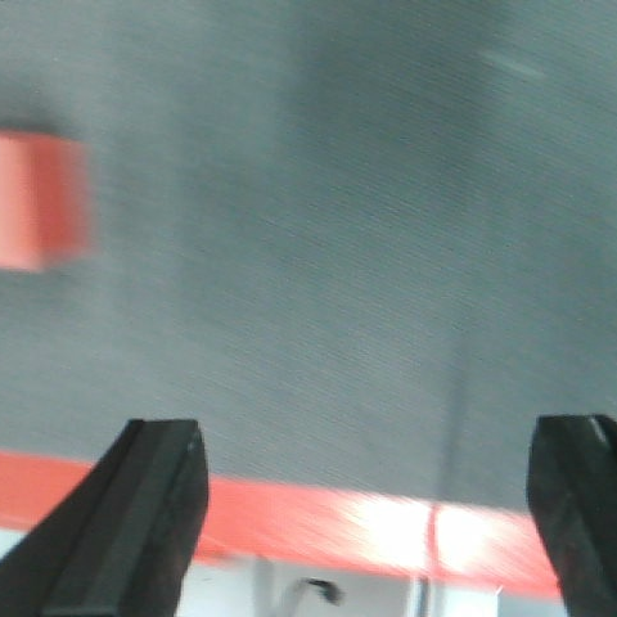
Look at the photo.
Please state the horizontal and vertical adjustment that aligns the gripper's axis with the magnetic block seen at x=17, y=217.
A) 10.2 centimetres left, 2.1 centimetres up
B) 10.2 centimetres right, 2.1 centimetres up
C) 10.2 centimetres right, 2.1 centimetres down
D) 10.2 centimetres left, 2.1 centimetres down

A)

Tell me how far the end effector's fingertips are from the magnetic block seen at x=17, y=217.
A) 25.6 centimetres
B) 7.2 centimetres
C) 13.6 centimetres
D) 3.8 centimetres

C)

